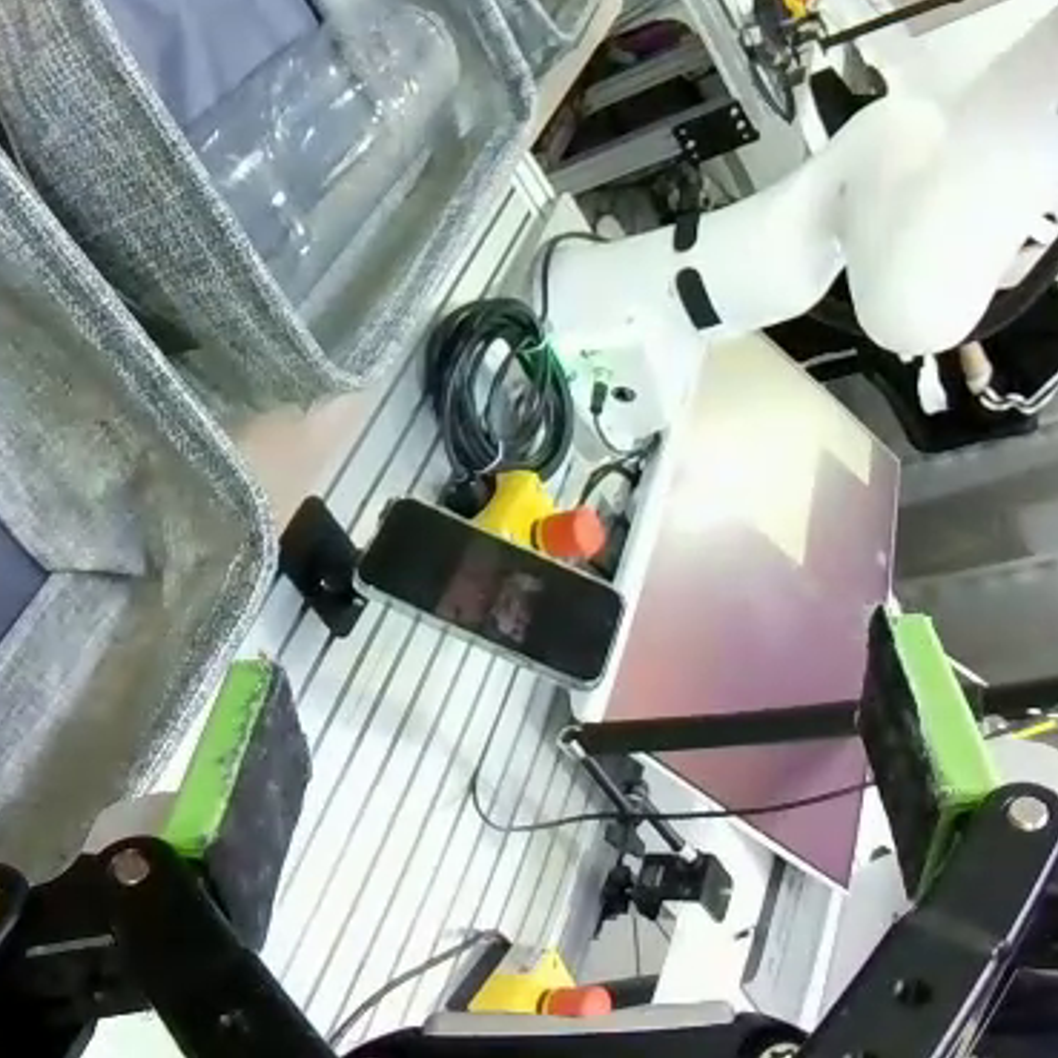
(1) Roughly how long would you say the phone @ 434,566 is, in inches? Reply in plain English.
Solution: Taking its longest dimension, the phone @ 434,566 measures about 6.2 in.
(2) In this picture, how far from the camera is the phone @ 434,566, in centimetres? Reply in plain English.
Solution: The phone @ 434,566 sits 62.2 cm from the camera.
